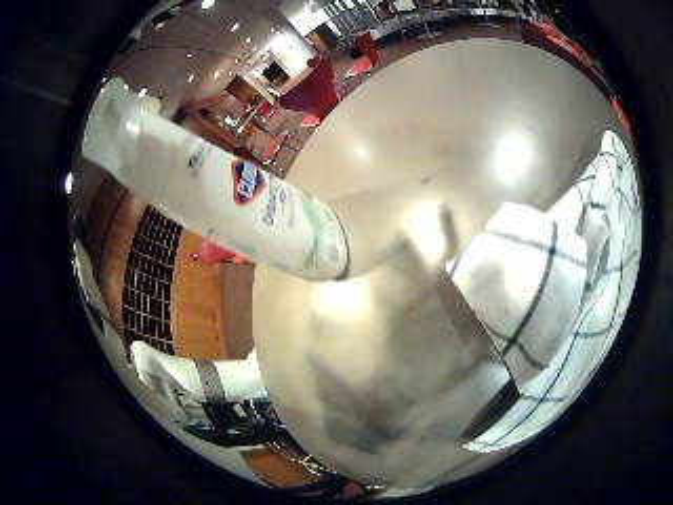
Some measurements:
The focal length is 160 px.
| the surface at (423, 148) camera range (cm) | 16.1 |
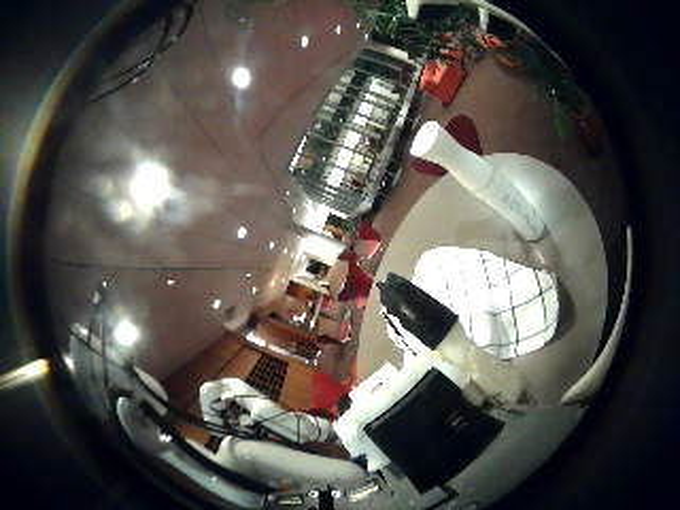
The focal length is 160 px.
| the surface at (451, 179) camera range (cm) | 47.2 |
